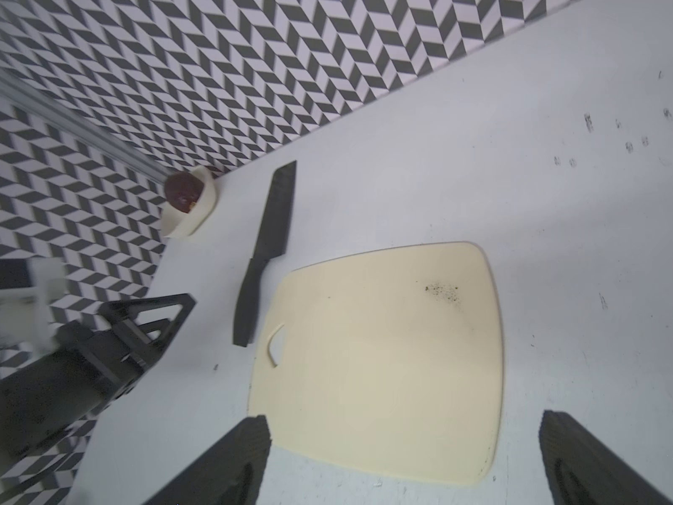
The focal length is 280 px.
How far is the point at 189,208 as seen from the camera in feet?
2.04

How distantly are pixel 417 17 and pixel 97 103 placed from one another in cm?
59.3

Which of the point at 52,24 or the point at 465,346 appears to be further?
the point at 52,24

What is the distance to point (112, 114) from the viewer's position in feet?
1.99

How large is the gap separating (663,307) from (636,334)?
0.02 m

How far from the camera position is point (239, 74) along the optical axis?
475mm

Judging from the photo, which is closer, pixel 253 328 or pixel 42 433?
pixel 42 433

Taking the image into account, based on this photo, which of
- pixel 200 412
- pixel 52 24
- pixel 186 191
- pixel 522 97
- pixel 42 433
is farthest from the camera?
pixel 186 191

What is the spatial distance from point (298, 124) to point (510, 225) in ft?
1.37

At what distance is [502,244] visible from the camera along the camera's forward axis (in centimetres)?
23.6

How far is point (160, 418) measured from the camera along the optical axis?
1.380ft

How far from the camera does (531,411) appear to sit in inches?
7.12

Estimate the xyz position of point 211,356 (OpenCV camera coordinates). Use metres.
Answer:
(-0.167, 0.132, 0.404)

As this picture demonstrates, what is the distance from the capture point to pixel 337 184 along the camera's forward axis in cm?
39.7

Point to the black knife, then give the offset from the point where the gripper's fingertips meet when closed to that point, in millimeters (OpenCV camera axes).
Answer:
[271,232], offset (-109, -80, 340)

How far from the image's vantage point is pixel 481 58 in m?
0.34

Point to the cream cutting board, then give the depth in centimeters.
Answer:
[387,358], 25.7 centimeters

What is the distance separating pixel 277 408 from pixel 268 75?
17.60 inches

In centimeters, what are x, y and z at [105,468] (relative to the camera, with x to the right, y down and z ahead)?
(-34.1, 30.0, 45.8)

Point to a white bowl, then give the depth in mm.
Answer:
(204,207), 577 mm
